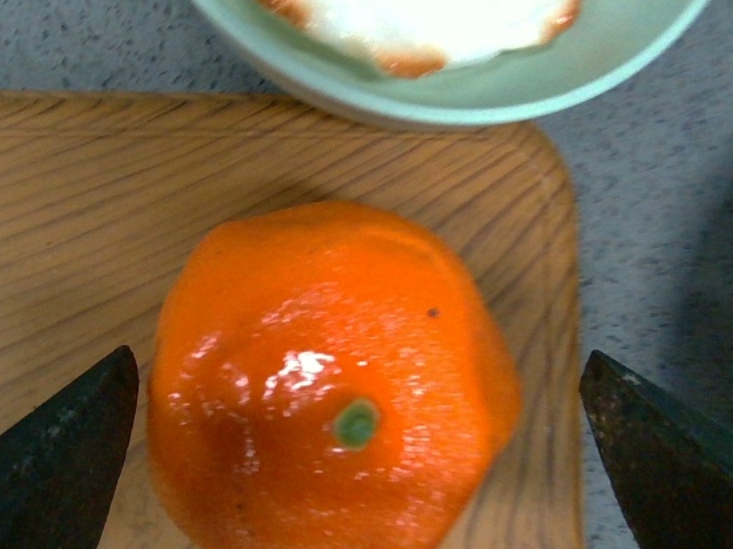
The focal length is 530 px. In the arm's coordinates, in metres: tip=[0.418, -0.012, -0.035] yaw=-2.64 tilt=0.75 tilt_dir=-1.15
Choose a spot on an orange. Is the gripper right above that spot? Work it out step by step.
Orange: at (335, 391)
Going straight down, the gripper lands at: (359, 368)
Error right in the image: about -0.008 m
Error up in the image: about -0.005 m
Image right, in the arm's axes = (cos(yaw), sin(yaw)) = (cos(-2.64), sin(-2.64)) = (-0.877, -0.481)
Image up, in the arm's axes = (-sin(yaw), cos(yaw)) = (0.481, -0.877)
Move = error right * image right + error up * image up = -0.008 * (-0.877, -0.481) + (-0.005) * (0.481, -0.877) = (0.005, 0.008) m
Goal = tip + move = (0.418, -0.012) + (0.005, 0.008) = (0.423, -0.004) m
Length of the move = sqrt(0.005^2 + 0.008^2) = 0.009 m
Lined up (within 0.02 m)? 0.009 < 0.02, so yes
